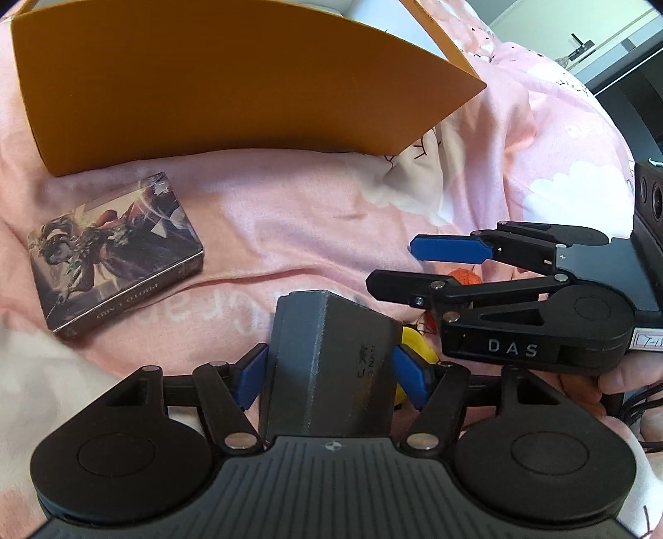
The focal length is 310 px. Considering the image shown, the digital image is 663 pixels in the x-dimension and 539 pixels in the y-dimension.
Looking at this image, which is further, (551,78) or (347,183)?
(551,78)

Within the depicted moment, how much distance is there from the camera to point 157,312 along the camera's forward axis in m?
0.13

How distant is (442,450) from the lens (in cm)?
5.8

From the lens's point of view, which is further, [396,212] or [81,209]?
[396,212]

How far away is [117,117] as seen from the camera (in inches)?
4.44

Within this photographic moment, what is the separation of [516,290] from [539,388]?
60 millimetres

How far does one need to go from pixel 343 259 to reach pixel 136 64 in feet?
0.53

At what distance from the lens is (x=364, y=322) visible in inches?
5.46

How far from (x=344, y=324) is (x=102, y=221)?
131 mm

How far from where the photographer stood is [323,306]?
126 mm

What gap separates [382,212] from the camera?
0.23m

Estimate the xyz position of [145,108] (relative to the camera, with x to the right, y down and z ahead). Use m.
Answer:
(-0.094, -0.085, 0.118)

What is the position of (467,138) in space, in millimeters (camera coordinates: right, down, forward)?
(140, -144, 276)

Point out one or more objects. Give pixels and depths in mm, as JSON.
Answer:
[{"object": "picture-printed card box", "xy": [112, 257], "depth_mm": 119}, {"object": "dark grey box", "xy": [332, 365], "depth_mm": 124}]

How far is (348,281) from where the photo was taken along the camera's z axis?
0.20 m

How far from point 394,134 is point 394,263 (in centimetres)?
11.3

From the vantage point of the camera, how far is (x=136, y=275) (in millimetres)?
122

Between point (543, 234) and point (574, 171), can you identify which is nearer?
point (543, 234)
